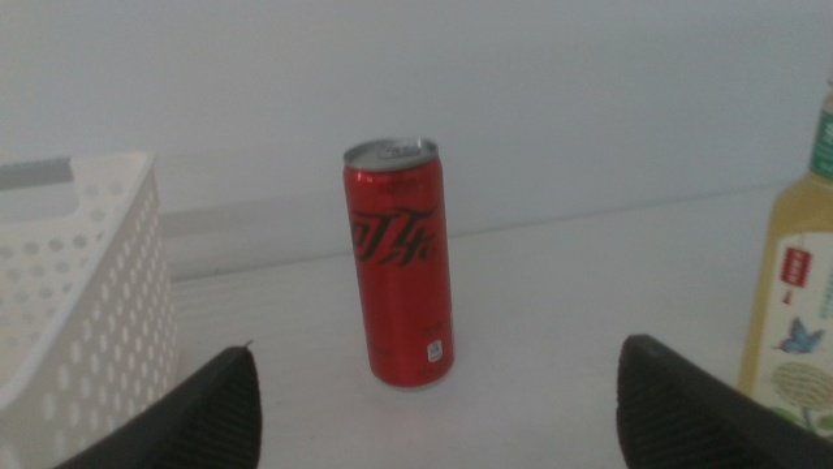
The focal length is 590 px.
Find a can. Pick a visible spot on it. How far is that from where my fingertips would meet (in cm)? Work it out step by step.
Where the fingertips would meet: at (436, 387), depth ≈ 11.9 cm
Can: at (397, 261), depth ≈ 31.5 cm
Forward = object depth − fingertip depth = 31.5 − 11.9 = 19.6 cm
Right of the fingertips ≈ -1.4 cm
Down from the fingertips ≈ -1.7 cm
Total distance = √(forward² + right² + down²) = √(19.6² + (-1.4)² + (-1.7)²) = 19.7 cm
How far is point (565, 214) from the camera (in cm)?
59.1
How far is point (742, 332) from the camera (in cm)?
39.9
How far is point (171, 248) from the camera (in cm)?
52.2
